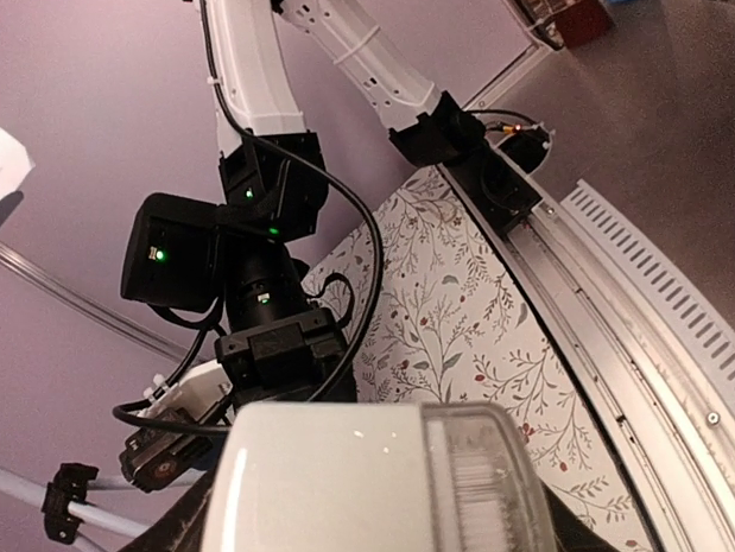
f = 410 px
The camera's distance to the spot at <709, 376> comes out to 21.9 cm.
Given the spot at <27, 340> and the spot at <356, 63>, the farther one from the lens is the spot at <27, 340>.
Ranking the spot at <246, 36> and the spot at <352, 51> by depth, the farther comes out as the spot at <352, 51>.
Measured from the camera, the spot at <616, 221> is 34.5 cm away.
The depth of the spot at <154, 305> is 23.4 cm.
